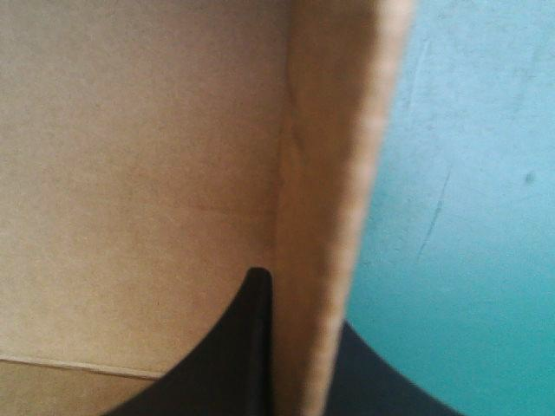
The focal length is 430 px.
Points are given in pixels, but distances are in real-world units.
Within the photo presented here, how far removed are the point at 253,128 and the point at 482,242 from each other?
10.8 centimetres

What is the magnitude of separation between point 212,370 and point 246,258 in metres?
0.106

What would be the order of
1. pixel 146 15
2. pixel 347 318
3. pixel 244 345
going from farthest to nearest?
pixel 347 318 > pixel 146 15 > pixel 244 345

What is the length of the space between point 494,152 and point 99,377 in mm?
192

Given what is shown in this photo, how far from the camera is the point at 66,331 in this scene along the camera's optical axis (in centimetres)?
19.0

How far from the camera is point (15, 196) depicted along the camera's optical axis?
0.176m

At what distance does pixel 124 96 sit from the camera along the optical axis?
0.163 meters

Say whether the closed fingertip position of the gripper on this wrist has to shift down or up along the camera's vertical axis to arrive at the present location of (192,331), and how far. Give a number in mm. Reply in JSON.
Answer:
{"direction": "down", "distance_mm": 30}

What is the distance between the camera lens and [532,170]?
0.175m

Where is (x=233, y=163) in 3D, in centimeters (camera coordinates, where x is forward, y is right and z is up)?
(16.9, -1.7, 1.0)

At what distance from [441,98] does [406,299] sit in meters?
0.087

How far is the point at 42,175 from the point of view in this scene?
6.80 inches

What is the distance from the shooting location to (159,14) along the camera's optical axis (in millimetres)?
157

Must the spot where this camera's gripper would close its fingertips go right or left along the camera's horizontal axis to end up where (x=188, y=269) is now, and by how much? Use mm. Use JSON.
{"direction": "left", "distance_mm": 38}

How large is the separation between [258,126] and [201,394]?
0.116 m

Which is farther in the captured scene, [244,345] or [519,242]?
[519,242]

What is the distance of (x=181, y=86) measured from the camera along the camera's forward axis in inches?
6.38

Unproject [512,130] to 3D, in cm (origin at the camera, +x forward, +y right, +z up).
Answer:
(17.2, 9.4, 2.3)

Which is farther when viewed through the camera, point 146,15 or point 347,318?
point 347,318

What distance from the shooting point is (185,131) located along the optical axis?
0.166 metres

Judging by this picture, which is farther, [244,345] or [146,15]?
[146,15]

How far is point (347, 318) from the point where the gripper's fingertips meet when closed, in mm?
81

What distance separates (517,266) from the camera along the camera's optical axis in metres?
0.184

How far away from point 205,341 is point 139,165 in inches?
4.09

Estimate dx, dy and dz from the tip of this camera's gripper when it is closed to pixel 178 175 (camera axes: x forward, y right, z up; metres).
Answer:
(0.048, -0.040, 0.037)

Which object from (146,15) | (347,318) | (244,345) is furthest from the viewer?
(347,318)

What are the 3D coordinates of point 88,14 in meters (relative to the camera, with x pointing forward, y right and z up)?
(0.158, -0.069, 0.064)
